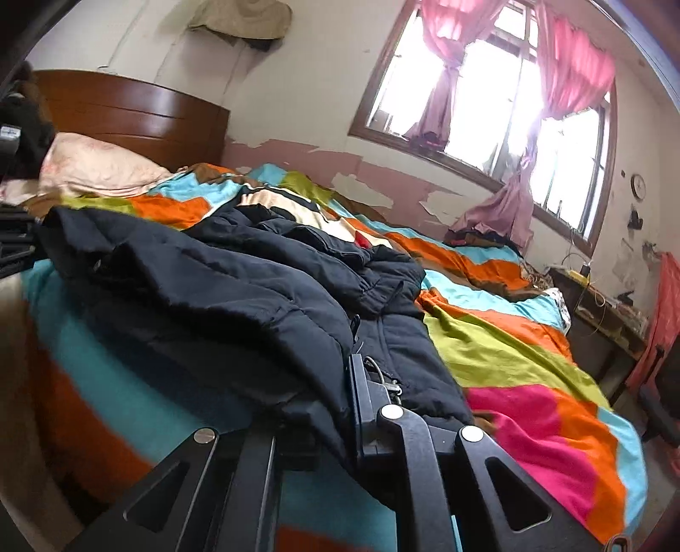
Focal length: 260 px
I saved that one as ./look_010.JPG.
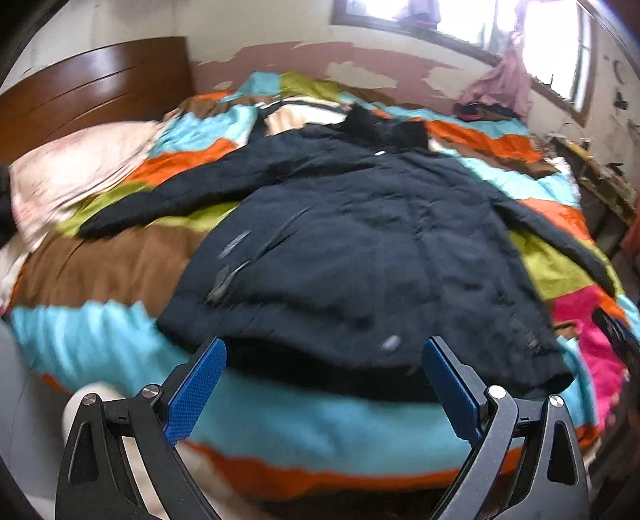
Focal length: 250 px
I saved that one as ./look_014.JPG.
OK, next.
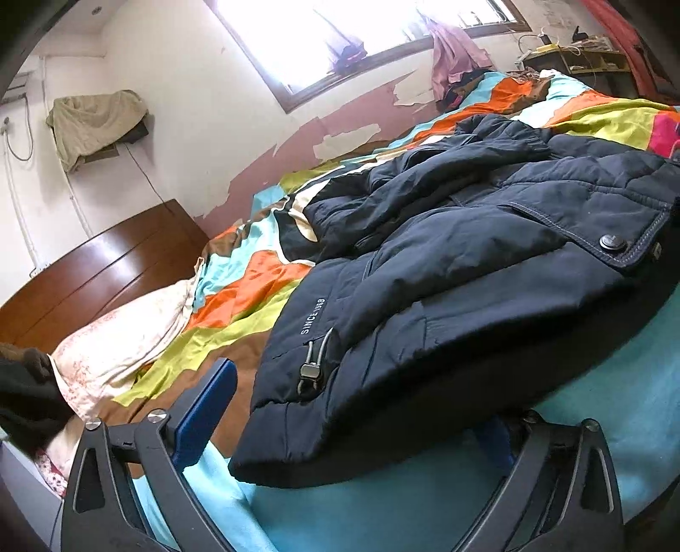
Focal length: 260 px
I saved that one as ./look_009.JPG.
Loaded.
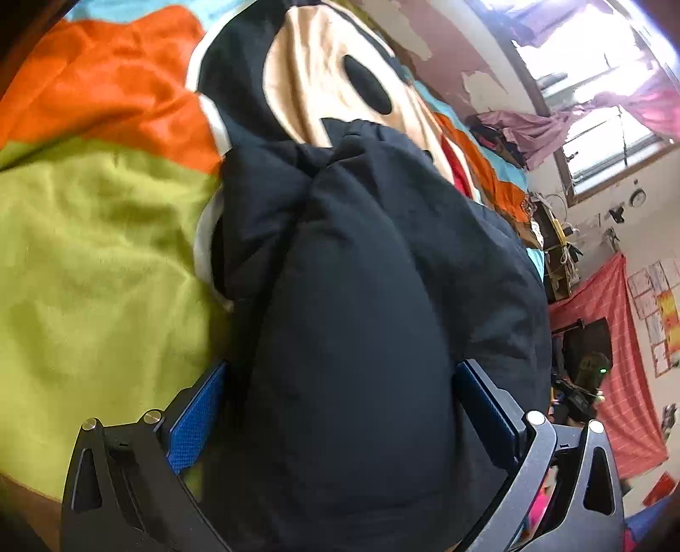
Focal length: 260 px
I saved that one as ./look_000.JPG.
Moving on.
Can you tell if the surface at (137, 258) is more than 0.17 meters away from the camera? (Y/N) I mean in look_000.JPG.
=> N
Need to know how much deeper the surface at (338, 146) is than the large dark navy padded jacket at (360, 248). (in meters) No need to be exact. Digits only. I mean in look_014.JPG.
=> 0.3
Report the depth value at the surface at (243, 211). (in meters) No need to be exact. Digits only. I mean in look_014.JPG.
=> 0.3
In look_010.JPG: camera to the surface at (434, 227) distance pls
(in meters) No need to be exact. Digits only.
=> 1.4
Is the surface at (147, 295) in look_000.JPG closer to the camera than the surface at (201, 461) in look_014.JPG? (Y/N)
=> Y
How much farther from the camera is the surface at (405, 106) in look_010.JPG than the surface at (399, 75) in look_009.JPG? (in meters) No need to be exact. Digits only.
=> 0.2
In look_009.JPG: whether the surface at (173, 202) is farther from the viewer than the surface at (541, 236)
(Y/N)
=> Y
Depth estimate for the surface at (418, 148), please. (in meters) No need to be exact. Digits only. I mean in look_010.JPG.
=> 1.3
